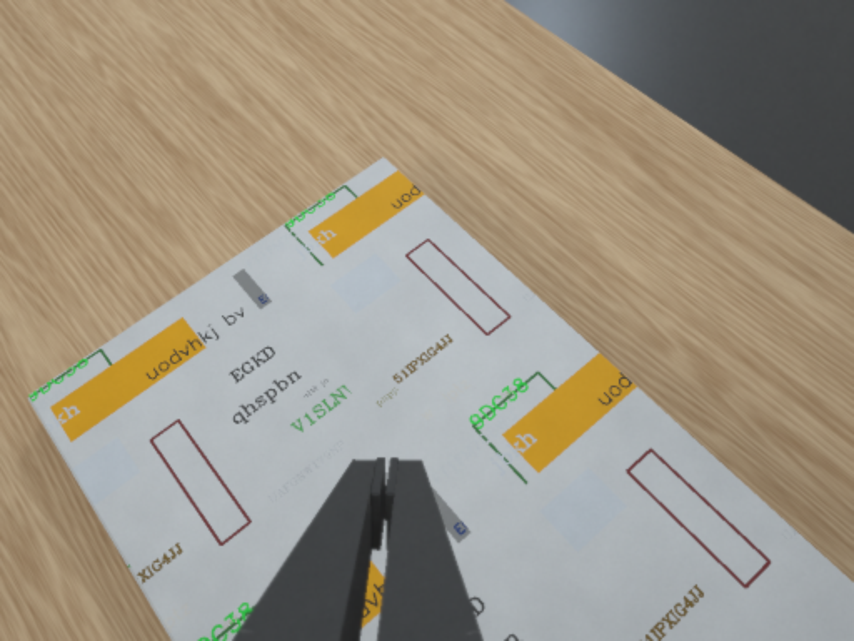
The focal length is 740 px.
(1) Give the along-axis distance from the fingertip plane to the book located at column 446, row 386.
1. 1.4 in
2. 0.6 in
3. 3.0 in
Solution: 3. 3.0 in
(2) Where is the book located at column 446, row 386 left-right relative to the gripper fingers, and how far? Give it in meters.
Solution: 0.015 m to the right
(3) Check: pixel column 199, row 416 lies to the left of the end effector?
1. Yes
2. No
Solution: 1. Yes
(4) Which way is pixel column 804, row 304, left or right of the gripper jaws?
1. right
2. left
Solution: 1. right
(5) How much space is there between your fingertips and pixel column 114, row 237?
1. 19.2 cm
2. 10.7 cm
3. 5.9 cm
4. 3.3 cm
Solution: 1. 19.2 cm
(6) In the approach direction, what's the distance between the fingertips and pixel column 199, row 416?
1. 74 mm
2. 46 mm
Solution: 1. 74 mm
